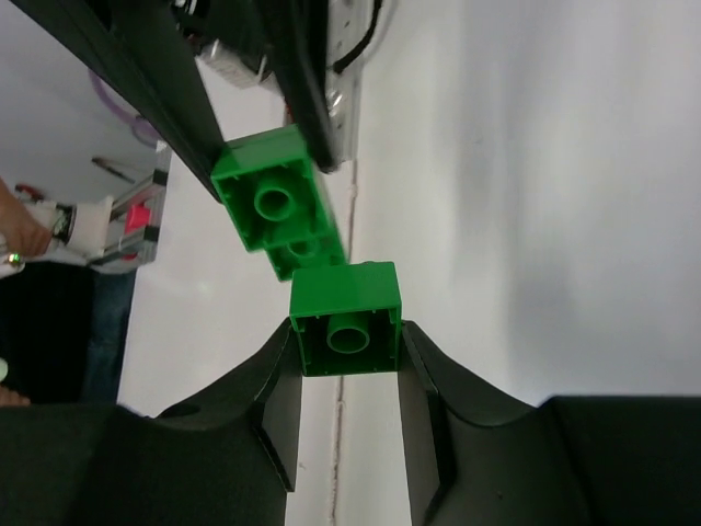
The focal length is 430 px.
the green lego located at (344, 306) camera depth - 5 in.
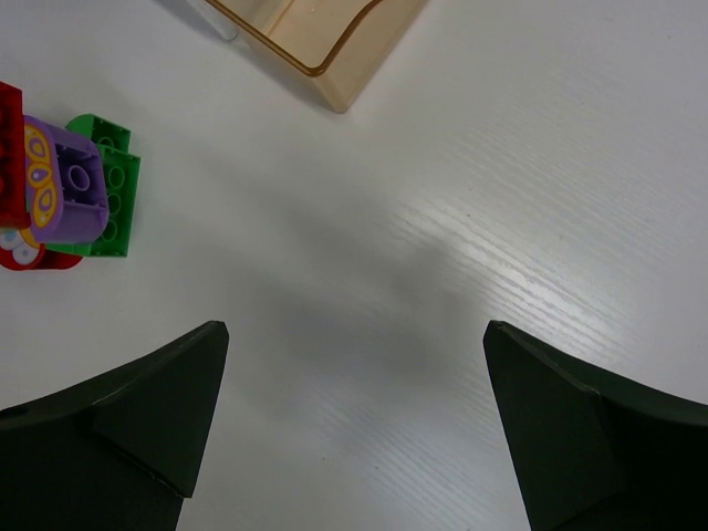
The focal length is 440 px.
the purple lego located at (68, 199) camera depth - 8 in.
